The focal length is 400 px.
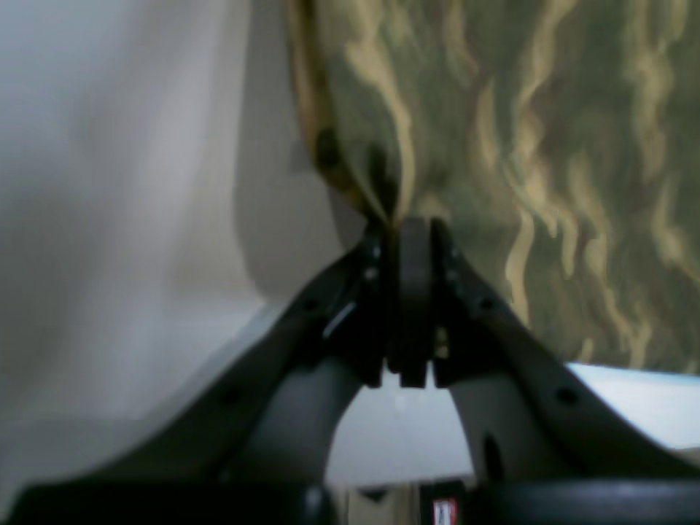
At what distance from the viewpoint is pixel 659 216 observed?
175 mm

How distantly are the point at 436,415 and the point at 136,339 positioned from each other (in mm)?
116

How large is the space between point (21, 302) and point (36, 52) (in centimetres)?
8.5

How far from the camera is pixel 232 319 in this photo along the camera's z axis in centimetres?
14.9

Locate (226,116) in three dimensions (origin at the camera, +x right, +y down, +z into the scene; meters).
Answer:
(-0.045, -0.054, 0.155)

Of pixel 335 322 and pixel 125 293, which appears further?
pixel 125 293

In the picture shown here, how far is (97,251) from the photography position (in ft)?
0.484

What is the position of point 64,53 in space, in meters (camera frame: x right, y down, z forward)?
(-0.098, -0.072, 0.150)

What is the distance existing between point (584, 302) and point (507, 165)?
6.9 cm

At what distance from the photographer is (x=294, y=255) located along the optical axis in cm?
15.4

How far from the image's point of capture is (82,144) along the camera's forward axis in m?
0.149

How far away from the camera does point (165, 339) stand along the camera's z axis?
147 mm

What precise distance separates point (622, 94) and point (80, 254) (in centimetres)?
24.1

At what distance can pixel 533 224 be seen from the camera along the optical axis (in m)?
0.156

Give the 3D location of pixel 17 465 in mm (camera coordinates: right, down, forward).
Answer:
(-106, 66, 140)

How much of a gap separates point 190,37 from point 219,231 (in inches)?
2.90

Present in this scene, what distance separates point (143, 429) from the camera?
0.473 feet

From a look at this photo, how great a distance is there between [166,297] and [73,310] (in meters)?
0.029

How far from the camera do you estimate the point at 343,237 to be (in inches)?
6.19

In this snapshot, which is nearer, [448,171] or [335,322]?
[335,322]
